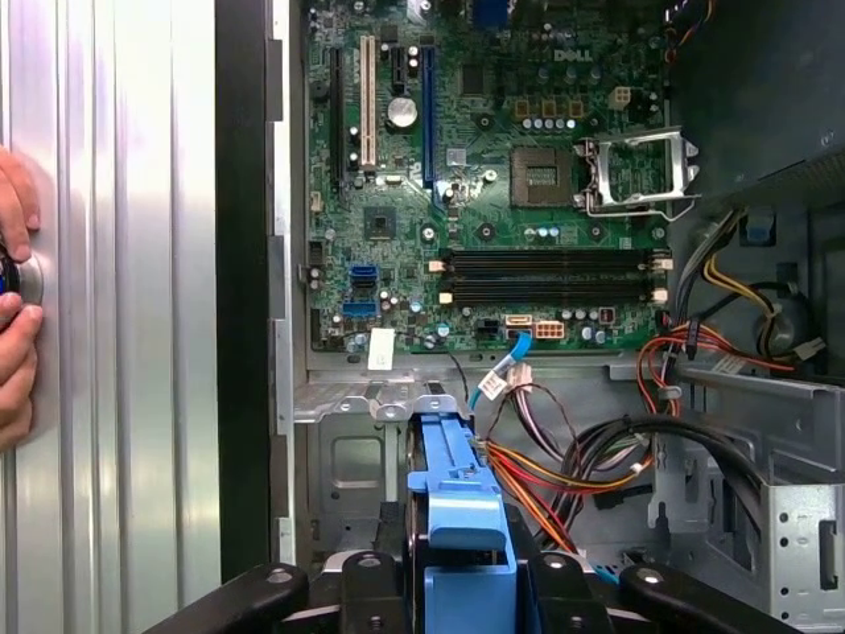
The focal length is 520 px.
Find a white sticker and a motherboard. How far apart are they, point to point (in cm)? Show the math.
White sticker: pixel (383, 337), depth ≈ 29.4 cm
Motherboard: pixel (453, 108), depth ≈ 35.1 cm
Difference across the image ≈ 15.9 cm
Depth difference = 35.1 − 29.4 = 5.7 cm
Total distance = √(difference across the image² + depth difference²) = √(15.9² + 5.7²) = 16.9 cm
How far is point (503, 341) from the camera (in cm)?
35.2
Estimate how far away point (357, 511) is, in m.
0.364
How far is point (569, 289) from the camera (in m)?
0.349
